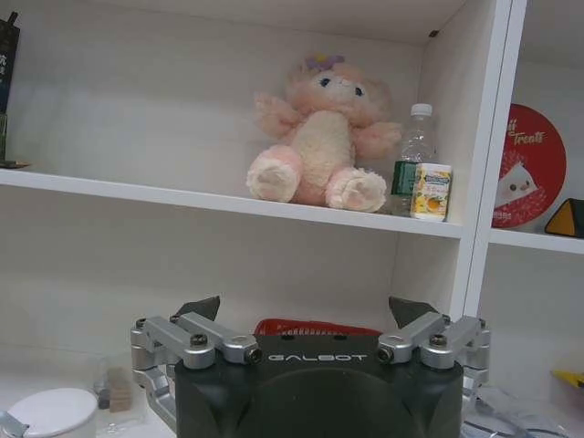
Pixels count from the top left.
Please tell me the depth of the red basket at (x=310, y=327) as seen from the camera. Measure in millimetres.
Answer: 702 millimetres
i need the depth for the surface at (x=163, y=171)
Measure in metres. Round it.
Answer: 0.69 metres
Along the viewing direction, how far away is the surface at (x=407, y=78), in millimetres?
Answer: 681 millimetres
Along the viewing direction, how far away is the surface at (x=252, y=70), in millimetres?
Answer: 677 millimetres
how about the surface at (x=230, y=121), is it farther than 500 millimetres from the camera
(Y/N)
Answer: Y
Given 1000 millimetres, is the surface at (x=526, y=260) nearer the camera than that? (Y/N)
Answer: Y
